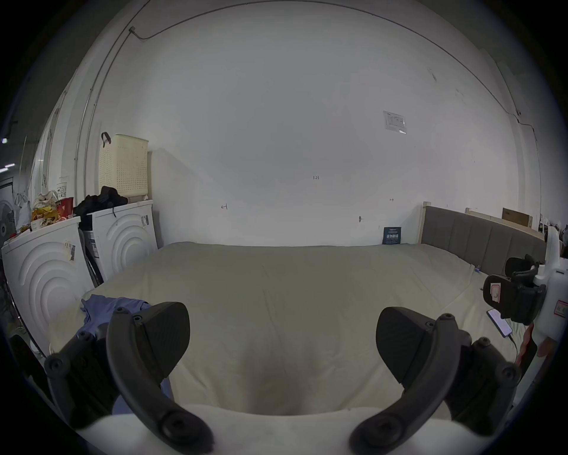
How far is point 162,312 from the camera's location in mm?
61

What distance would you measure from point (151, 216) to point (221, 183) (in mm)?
618

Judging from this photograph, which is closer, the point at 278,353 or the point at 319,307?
the point at 278,353

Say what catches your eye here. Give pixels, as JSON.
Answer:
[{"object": "cream basket", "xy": [122, 164]}]

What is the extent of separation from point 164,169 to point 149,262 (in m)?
0.771

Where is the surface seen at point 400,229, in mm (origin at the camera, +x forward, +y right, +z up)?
(1152, 933, -10)

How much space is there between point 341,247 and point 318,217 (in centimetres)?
26.1

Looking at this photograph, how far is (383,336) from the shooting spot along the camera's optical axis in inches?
2.71

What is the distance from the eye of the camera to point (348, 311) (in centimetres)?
47.2

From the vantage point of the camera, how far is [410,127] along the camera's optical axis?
0.966 metres

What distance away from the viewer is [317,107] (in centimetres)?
97.6

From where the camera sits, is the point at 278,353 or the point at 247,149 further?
the point at 247,149

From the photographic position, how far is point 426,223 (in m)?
1.026

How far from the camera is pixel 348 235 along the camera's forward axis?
1.166m

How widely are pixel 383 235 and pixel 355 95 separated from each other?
1111mm

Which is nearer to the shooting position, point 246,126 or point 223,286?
point 223,286

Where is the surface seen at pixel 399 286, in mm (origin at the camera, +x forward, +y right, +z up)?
(565, 475, -242)

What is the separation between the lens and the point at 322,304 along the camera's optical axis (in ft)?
1.701
